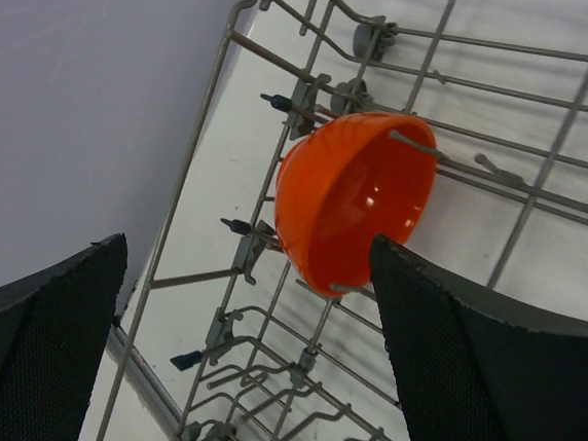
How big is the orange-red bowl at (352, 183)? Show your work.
True size ≈ 10.0 cm
Edge pixels: (290, 258), (419, 118)
Apparent size = √((419 - 290)² + (258 - 118)²) = 190 px
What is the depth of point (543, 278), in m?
0.243
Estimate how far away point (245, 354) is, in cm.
37.5
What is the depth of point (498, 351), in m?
0.070
